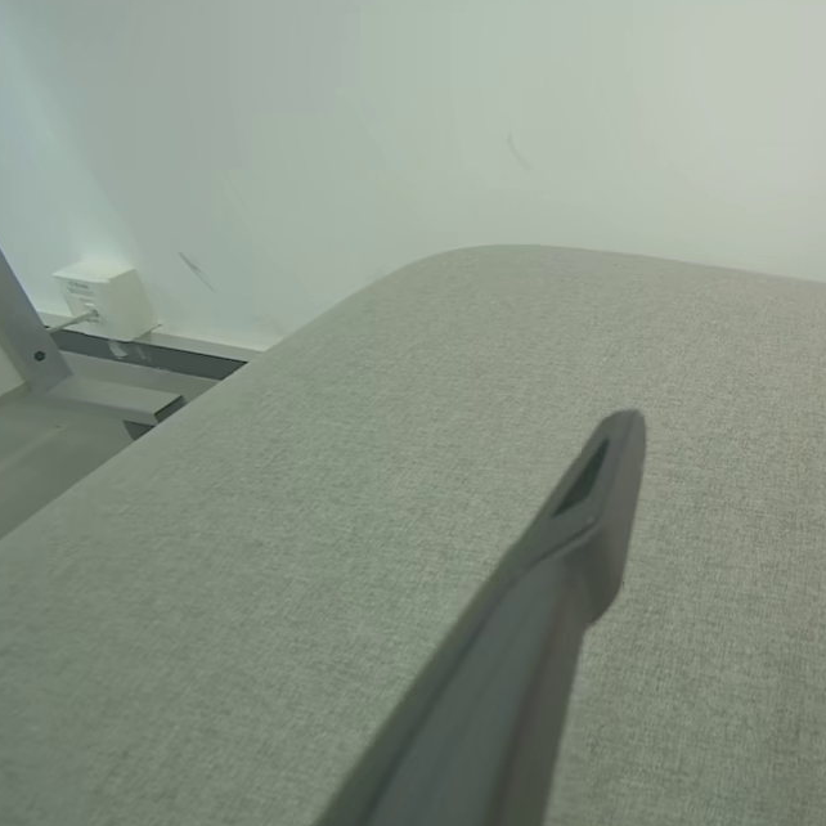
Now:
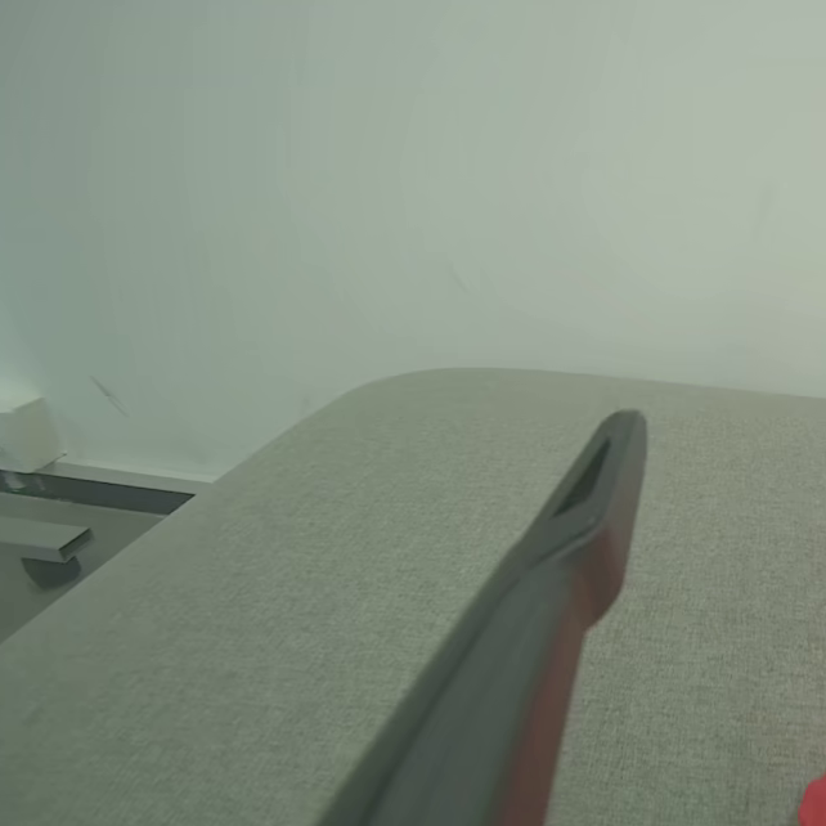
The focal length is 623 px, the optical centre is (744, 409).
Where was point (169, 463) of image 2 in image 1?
[252, 335]
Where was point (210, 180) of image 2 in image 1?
[267, 39]
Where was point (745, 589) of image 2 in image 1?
[808, 492]
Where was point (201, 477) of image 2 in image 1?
[281, 352]
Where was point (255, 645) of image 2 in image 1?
[285, 514]
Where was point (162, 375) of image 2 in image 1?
[238, 248]
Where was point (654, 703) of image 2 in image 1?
[697, 609]
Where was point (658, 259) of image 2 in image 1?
[731, 128]
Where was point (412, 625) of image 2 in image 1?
[444, 505]
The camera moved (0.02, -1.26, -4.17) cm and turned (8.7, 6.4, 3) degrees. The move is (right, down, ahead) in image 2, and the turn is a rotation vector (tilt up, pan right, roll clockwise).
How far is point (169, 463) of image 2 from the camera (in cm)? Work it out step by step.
Match in image 1: (252, 335)
Lens distortion: too large to triangulate
Depth by eye ≈ 76.4 cm
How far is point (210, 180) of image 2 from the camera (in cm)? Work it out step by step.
Match in image 1: (267, 39)
Lens distortion: too large to triangulate
Depth by eye ≈ 62.6 cm
